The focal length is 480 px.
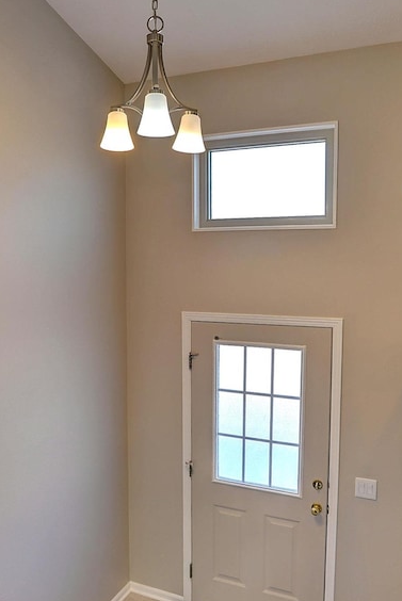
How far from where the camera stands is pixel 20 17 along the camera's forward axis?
2394mm

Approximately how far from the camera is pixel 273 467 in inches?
119

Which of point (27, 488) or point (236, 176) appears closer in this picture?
point (27, 488)

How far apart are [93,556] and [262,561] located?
109 centimetres

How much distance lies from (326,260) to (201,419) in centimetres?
132

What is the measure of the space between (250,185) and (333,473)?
1834 mm

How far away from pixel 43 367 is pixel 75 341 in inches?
11.6

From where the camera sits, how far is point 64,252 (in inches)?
108

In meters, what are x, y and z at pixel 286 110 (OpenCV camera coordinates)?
(0.50, -1.12, 2.83)

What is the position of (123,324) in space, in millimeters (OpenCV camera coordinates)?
(-542, 168, 3333)

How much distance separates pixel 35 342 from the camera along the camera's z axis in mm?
2558

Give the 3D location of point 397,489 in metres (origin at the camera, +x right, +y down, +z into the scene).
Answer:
(1.12, 1.08, 2.73)

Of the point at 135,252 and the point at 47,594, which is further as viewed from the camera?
the point at 135,252

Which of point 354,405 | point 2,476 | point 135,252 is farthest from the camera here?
point 135,252

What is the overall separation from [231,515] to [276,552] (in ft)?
1.16

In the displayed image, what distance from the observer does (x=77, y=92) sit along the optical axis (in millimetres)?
2814

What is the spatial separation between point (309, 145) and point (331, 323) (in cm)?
106

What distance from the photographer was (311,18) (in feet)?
8.09

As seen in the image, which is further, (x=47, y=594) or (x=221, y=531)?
(x=221, y=531)

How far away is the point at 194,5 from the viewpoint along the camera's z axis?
8.08 feet

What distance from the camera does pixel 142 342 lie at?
334 centimetres

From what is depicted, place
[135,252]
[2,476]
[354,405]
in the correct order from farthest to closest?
[135,252] > [354,405] > [2,476]

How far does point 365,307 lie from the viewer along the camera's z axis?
273 centimetres
